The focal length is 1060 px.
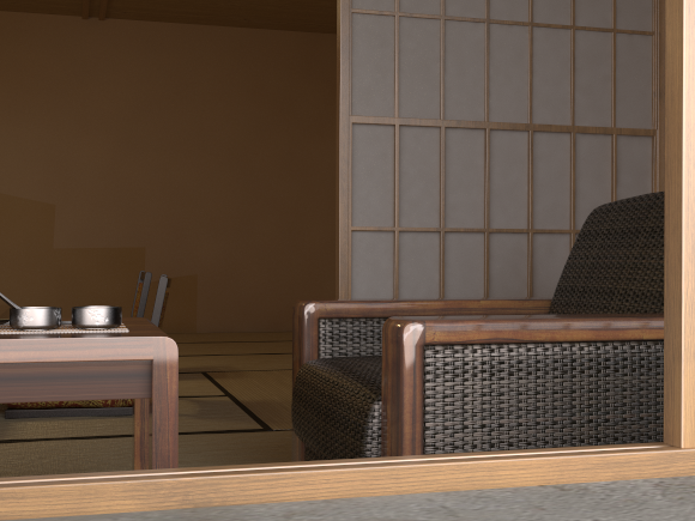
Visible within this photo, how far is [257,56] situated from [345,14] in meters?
6.07

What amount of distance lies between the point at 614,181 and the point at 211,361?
149 inches

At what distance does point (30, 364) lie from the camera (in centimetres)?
168

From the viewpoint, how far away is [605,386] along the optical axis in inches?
69.5

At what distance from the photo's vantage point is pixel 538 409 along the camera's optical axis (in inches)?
68.3

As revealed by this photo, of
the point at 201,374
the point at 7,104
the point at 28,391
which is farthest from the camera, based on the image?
the point at 7,104

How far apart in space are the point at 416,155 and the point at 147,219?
18.8 ft

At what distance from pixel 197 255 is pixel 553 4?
527 cm

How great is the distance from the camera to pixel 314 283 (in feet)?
29.3

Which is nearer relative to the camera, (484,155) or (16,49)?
(484,155)

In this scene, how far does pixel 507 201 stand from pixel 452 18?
2.85ft

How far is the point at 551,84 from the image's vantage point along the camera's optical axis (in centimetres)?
395

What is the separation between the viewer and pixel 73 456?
3360mm

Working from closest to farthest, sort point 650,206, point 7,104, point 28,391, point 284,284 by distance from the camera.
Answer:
point 28,391 < point 650,206 < point 7,104 < point 284,284

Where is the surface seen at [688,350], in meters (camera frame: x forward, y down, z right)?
(1.24, 0.11, 0.40)

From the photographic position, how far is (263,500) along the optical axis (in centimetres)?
111

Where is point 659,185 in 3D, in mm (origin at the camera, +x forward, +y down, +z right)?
(3094, -223, 921)

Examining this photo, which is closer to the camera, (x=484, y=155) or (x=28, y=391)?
(x=28, y=391)

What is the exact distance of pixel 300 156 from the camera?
29.2ft

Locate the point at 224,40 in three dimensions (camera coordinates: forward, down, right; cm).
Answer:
(872, -180, -100)

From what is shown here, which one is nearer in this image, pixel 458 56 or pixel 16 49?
pixel 458 56

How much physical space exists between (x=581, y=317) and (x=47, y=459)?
6.90 feet

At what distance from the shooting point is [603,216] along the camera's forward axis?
2461mm
